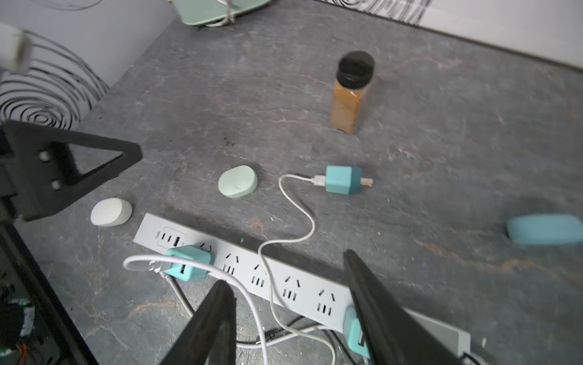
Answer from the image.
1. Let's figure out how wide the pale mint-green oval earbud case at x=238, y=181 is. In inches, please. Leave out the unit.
2.5
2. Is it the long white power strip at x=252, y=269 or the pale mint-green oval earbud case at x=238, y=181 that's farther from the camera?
pale mint-green oval earbud case
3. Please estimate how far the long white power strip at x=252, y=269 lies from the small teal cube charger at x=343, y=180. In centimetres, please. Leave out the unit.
16.6
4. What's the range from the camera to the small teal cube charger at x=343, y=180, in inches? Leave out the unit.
11.4
